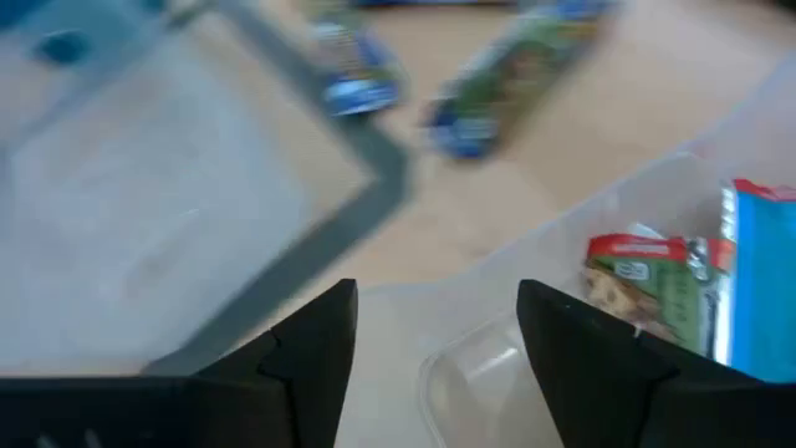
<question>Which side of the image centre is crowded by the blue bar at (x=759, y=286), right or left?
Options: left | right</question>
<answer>right</answer>
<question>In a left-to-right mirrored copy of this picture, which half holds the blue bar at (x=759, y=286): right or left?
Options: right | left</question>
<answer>left</answer>
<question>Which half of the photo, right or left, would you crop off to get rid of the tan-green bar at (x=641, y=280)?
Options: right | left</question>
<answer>right</answer>
